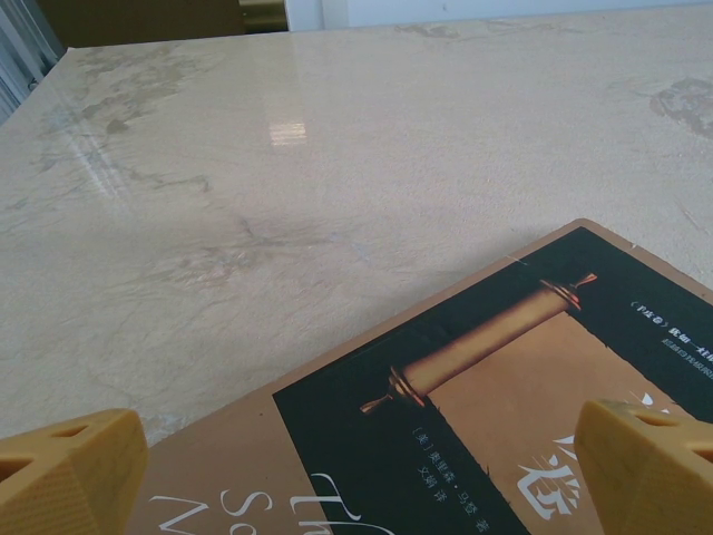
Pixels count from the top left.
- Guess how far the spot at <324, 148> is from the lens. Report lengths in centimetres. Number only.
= 26.8
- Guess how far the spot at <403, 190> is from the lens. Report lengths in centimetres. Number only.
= 24.0
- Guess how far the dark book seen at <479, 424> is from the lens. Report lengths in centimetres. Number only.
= 12.9
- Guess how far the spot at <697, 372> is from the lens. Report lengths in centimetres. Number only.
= 13.3
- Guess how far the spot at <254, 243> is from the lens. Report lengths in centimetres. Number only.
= 22.2
